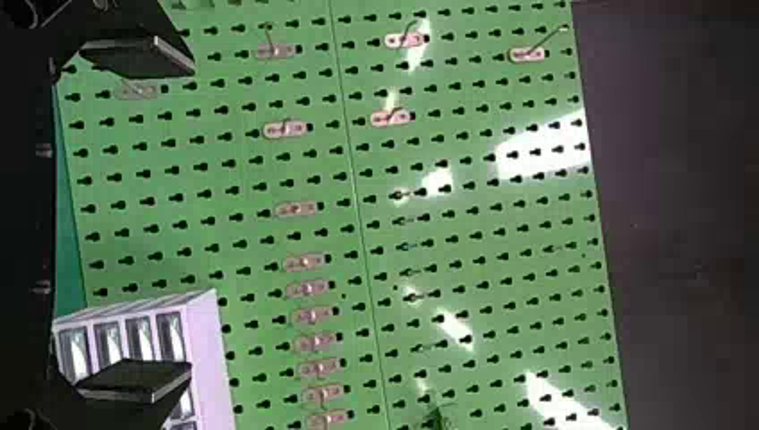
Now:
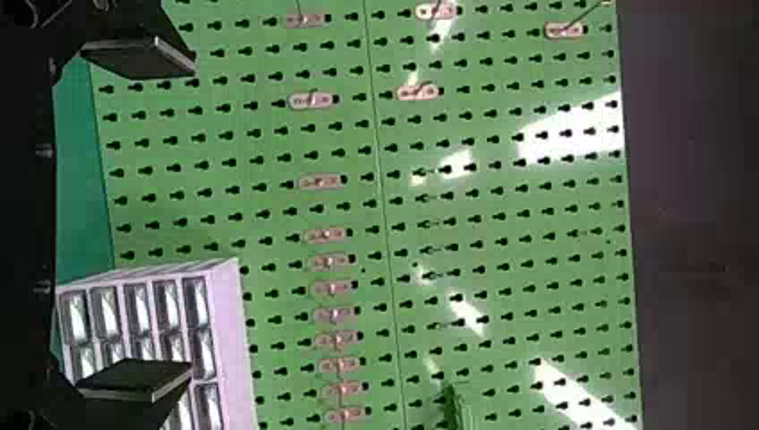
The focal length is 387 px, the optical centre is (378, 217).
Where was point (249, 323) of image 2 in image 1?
[229, 356]
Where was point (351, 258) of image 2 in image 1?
[331, 285]
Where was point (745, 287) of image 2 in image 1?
[716, 293]
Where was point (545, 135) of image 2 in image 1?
[515, 154]
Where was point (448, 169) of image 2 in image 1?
[423, 191]
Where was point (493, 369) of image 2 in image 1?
[478, 389]
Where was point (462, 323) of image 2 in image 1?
[445, 344]
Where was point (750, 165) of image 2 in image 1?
[710, 175]
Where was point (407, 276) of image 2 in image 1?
[387, 300]
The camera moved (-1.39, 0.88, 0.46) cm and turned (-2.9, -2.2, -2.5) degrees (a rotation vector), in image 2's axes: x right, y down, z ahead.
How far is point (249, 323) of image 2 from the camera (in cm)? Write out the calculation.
Match in image 1: (229, 356)
Lens distortion: small
Corrected for the turn = (229, 356) rotated by (2.9, 2.2, 2.5) degrees = (243, 326)
Shift in x = 243 - 249 = -6 px, too small to triangulate
Estimated depth ≈ 73.6 cm
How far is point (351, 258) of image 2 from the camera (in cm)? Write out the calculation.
Match in image 1: (331, 285)
Lens distortion: small
Corrected for the turn = (331, 285) rotated by (2.9, 2.2, 2.5) degrees = (344, 263)
Shift in x = 344 - 351 = -7 px, too small to triangulate
Estimated depth ≈ 74.5 cm
